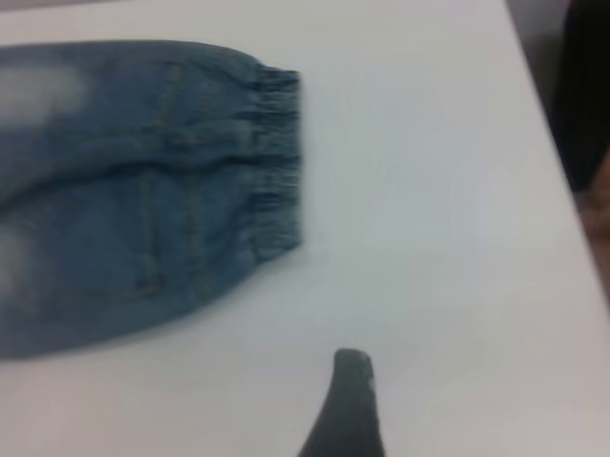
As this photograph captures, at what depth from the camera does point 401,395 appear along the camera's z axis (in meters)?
0.41

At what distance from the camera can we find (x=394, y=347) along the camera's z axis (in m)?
0.43

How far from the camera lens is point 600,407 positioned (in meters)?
0.40

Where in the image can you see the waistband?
[276,162]
